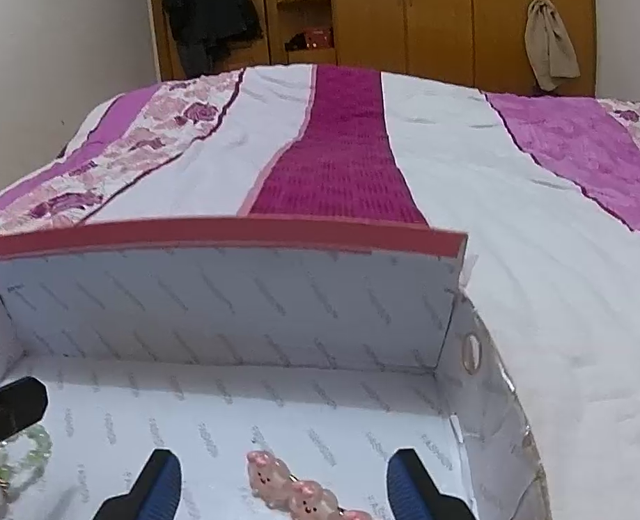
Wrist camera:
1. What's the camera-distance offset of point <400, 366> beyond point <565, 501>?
8.3 cm
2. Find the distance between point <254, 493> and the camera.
15.1 cm
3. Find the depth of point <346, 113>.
98.4 cm
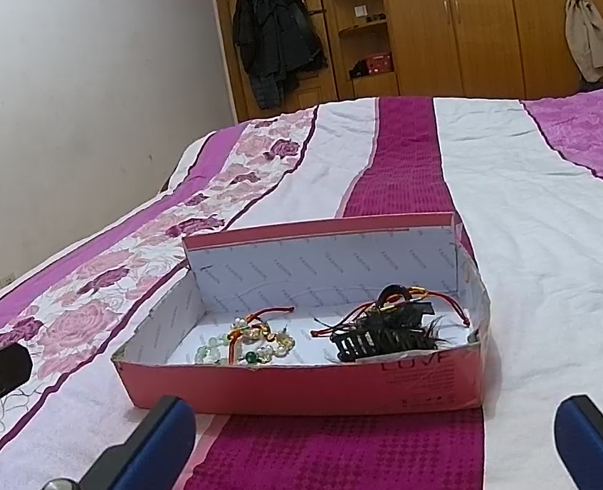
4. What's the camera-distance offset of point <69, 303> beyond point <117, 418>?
26.4 cm
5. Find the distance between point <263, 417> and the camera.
29.0 cm
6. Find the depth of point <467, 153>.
98.0 cm
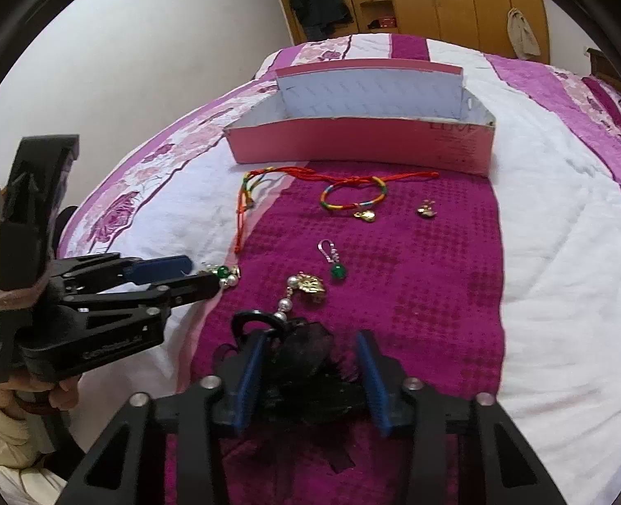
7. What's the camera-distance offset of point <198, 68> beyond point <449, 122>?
134.4 cm
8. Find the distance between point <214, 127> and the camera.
43.1 cm
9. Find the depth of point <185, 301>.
14.6 cm
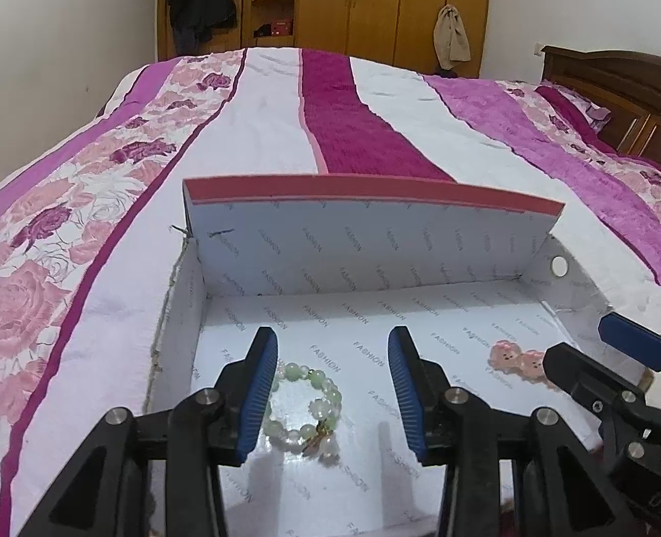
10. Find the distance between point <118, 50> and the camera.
156.5 cm
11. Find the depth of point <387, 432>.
14.1 cm
